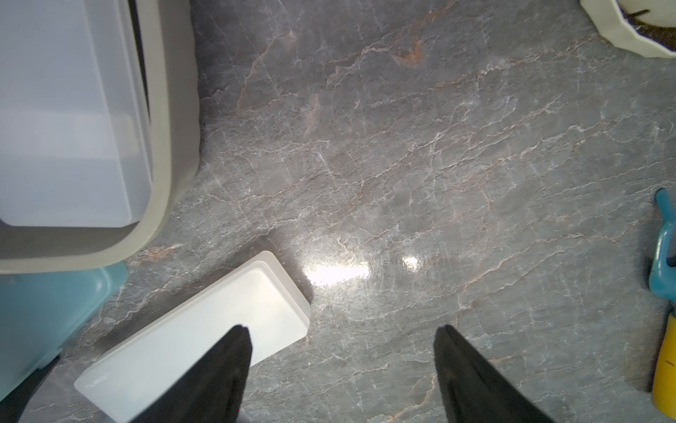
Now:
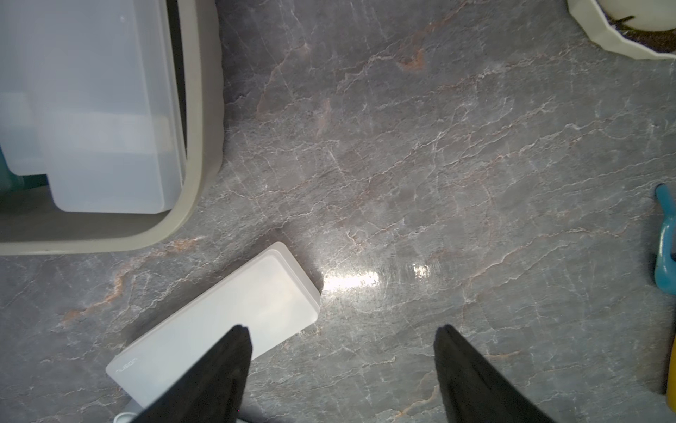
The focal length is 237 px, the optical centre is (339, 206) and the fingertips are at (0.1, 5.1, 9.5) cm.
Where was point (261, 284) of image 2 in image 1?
[245, 297]
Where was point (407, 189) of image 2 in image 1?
[402, 193]
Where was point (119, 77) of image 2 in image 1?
[68, 68]
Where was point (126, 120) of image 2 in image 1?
[80, 120]
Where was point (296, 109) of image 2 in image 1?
[281, 106]
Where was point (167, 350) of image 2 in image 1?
[144, 365]
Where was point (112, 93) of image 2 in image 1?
[60, 88]
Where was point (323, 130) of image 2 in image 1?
[311, 129]
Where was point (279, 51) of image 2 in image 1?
[261, 39]
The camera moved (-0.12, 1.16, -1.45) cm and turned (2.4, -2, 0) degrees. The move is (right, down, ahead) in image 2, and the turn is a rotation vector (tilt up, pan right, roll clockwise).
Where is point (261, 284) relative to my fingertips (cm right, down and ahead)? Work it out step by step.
Match in image 1: (245, 297)
Lens distortion: small
Corrected for the turn = (245, 297) rotated by (-2.4, 2, 0) degrees = (253, 307)
Disparity in y = 307 - 284 = 23 px
Pixels from centre = 307 - 206 = 101 px
Depth = (focal length * move down - pixels from centre * move ahead) / disparity = (237 * 1.16 - 101 * (-1.45)) / 23 = (274.92 - (-146.45)) / 23 = 421.37 / 23 = 18.3 cm
Right of the camera: about -6.0 cm
Down from the camera: about 5.7 cm
From the fingertips = (right, down, depth) - fingertips = (-6.0, 5.7, 18.3) - (0.1, 5.1, 9.5) = (-6.1, 0.6, 8.8) cm
If I closed now, would that point be between the fingertips? no
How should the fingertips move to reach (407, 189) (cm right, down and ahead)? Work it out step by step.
Match in image 1: (402, 193)
Lens distortion: small
Corrected for the turn = (402, 193) rotated by (-2.4, 2, 0) degrees = (411, 203)
Disparity in y = 203 - 189 = 14 px
Pixels from centre = 203 - 206 = -3 px
Depth = (focal length * move down - pixels from centre * move ahead) / disparity = (237 * 1.16 - (-3) * (-1.45)) / 14 = (274.92 - 4.35) / 14 = 270.57 / 14 = 19.3 cm
Right of the camera = (x - centre x) * depth / focal length = (407 - 339) * 19.3 / 237 = 5.5 cm
Down from the camera = (y - centre y) * depth / focal length = (189 - 206) * 19.3 / 237 = -1.4 cm
From the fingertips = (right, down, depth) - fingertips = (5.5, -1.4, 19.3) - (0.1, 5.1, 9.5) = (5.4, -6.5, 9.8) cm
If I closed now, would that point be between the fingertips? no
